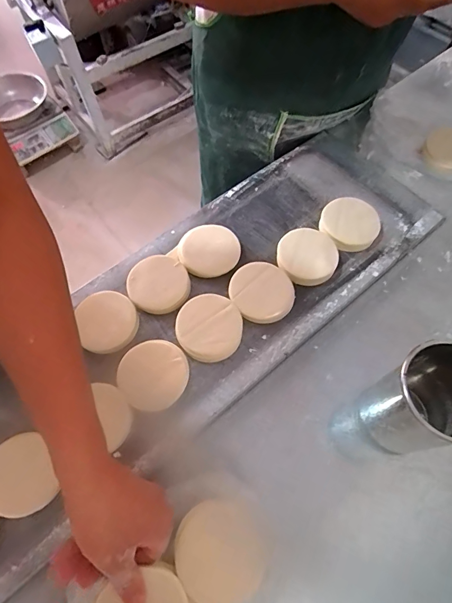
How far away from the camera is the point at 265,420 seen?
1.558 feet

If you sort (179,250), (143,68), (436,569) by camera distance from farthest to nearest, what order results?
(143,68)
(179,250)
(436,569)

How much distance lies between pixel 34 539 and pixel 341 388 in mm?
399

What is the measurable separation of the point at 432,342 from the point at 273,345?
19.6cm

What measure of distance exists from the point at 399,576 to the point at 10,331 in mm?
462

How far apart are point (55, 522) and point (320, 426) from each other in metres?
0.32

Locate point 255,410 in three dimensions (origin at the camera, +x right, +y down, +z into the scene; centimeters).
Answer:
(3.8, 14.1, 48.2)

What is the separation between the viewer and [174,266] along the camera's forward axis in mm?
533

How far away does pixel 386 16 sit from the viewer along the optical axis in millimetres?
435

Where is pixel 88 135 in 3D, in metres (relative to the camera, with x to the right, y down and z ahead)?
(-0.684, -0.824, 1.865)

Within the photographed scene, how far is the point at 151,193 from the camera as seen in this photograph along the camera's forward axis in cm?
174.6

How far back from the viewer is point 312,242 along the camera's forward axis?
1.783 feet

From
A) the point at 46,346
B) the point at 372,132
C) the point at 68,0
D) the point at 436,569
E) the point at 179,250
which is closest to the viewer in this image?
the point at 46,346

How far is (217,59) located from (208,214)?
0.24m

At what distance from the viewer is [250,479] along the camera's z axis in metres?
0.44

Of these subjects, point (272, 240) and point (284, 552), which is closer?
point (284, 552)

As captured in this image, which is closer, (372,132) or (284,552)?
(284,552)

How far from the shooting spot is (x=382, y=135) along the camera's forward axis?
69.8 centimetres

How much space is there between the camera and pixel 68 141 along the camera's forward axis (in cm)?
183.3

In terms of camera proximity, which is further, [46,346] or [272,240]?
[272,240]

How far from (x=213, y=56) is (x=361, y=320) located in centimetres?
46.3

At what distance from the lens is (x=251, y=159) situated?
71.2 centimetres

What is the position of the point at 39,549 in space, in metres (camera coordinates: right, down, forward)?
(-0.204, 0.271, 0.410)
